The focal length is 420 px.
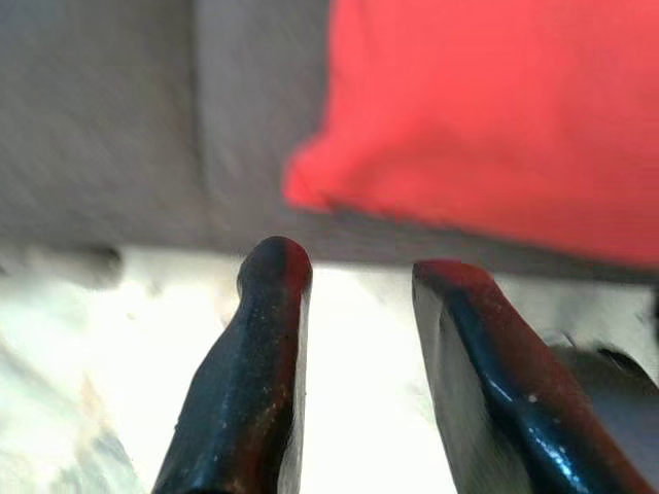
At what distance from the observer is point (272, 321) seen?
6.5 centimetres

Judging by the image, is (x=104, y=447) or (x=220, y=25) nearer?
(x=220, y=25)

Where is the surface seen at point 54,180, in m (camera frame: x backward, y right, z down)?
(-0.301, -0.202, -0.047)

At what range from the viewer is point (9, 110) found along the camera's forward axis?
0.289 m

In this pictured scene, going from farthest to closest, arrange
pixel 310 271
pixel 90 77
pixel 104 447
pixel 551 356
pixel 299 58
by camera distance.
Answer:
pixel 104 447
pixel 90 77
pixel 299 58
pixel 310 271
pixel 551 356

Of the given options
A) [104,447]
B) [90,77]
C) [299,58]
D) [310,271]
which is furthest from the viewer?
[104,447]

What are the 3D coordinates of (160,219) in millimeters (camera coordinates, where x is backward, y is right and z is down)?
(-303, -125, -19)

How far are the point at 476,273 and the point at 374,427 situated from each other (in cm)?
62.4

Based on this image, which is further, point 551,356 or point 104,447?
point 104,447

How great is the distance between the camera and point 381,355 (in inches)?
25.26

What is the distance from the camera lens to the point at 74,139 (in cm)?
28.6

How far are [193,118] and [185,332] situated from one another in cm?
54.7

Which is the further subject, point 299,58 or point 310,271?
point 299,58

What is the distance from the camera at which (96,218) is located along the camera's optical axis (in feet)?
1.020

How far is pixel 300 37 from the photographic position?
0.237 metres

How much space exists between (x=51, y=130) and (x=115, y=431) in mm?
677

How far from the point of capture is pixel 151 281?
30.09 inches

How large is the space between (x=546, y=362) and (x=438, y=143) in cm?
18.0

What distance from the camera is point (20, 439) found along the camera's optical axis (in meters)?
0.834

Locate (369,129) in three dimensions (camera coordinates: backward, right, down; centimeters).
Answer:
(-22.8, 2.0, -6.4)

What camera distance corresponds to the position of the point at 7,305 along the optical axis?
0.859 meters

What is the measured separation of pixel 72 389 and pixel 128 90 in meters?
0.750

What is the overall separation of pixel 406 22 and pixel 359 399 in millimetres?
560
